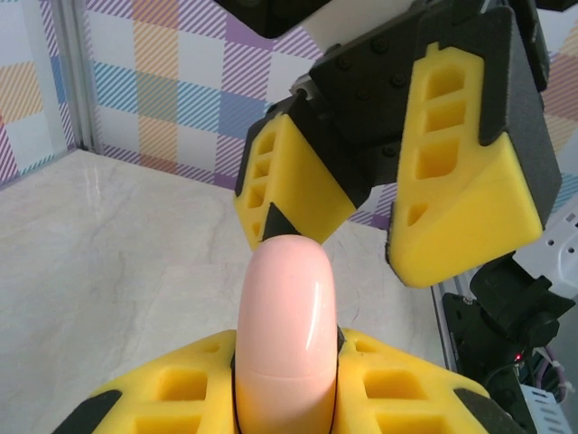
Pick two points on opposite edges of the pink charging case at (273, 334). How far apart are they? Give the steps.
True span ≈ 1.9 cm
Opposite edges: (236, 333), (337, 337)
Apparent span = √((337 - 236)² + (337 - 333)²) = 101 px
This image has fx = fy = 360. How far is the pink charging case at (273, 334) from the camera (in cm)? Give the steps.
Distance from the camera = focal length × true span / apparent span = 360 × 1.9 / 101 = 6.8 cm
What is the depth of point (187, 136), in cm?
74.3
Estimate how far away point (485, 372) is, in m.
0.422
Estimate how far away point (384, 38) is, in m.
0.124
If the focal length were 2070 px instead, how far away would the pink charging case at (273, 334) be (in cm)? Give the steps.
Distance from the camera = focal length × true span / apparent span = 2070 × 1.9 / 101 = 38.9 cm
